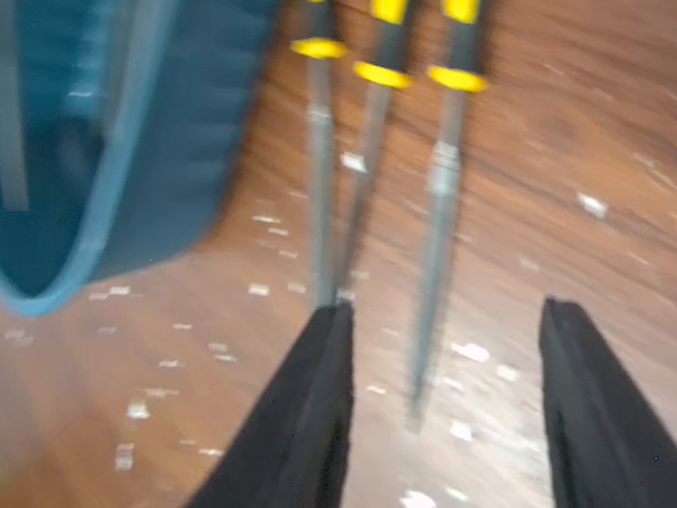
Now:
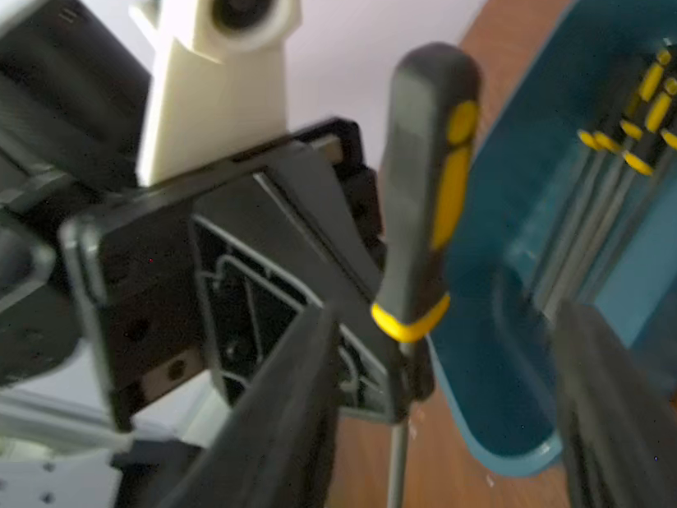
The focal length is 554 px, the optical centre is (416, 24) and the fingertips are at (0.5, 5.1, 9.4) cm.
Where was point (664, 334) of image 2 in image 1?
[199, 82]
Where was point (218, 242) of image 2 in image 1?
out of view
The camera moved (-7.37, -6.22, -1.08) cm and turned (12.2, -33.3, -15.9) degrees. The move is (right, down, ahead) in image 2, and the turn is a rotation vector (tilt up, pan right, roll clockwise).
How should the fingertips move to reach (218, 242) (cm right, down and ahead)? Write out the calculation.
Same point in image 1: out of view, so can't triangulate
Depth by eye ≈ 16.6 cm
Right of the camera ≈ -5.9 cm
Down from the camera ≈ 6.1 cm
Offset = (right, down, depth) - fingertips = (-5.9, 6.1, 16.6) - (0.5, 5.1, 9.4) = (-6.4, 1.0, 7.2) cm
Would the fingertips close on that exact spot? no
